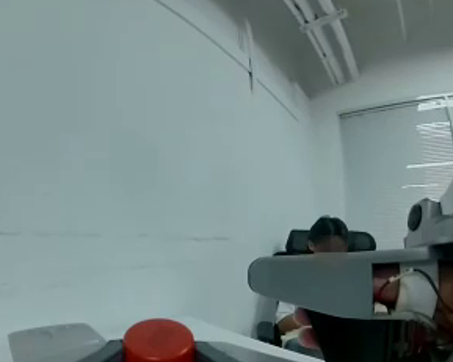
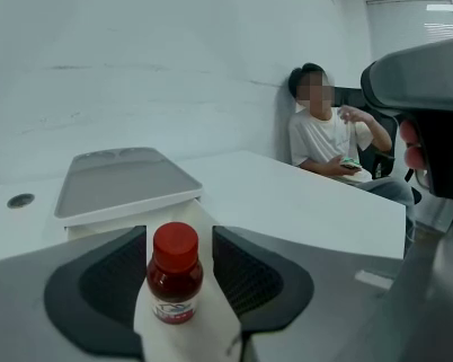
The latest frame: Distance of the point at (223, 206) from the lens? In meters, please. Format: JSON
{"answer_m": 0.35}
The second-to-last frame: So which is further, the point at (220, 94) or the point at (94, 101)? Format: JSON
{"answer": "point at (220, 94)"}
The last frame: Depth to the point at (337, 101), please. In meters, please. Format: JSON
{"answer_m": 1.05}
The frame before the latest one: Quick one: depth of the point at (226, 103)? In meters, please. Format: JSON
{"answer_m": 1.29}
